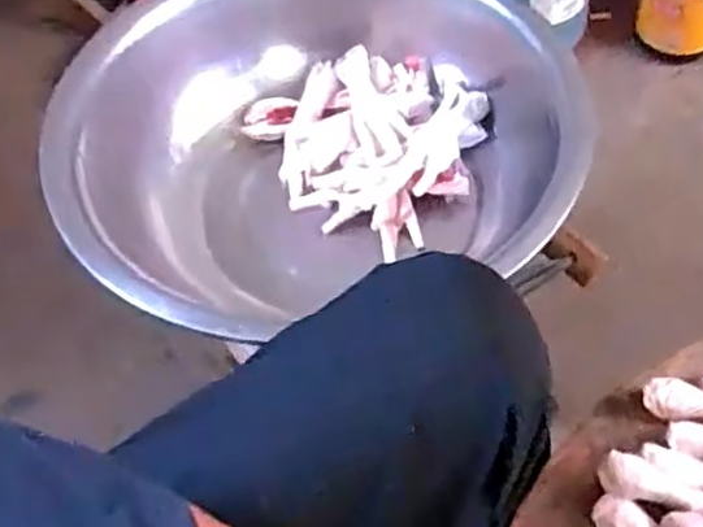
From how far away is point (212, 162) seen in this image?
72.3 cm

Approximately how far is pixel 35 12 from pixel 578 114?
2.878 feet

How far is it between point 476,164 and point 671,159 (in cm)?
48.0

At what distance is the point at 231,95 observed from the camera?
0.70 meters

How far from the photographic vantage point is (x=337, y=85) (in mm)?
710

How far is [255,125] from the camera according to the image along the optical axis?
0.71 m

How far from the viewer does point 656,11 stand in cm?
102.6

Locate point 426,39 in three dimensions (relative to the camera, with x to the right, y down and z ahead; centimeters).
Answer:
(6.5, -19.1, 72.6)

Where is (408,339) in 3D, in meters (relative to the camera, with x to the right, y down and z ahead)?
(0.029, 0.036, 0.418)

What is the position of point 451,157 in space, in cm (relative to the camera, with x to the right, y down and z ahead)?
(7.8, -8.2, 66.1)

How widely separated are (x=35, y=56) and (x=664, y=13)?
828 millimetres

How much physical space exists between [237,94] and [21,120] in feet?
2.19

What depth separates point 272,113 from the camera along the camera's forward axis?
0.71 m

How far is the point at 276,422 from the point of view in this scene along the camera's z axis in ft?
1.37

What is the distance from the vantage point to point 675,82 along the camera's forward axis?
1091 mm

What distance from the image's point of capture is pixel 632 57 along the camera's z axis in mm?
1103
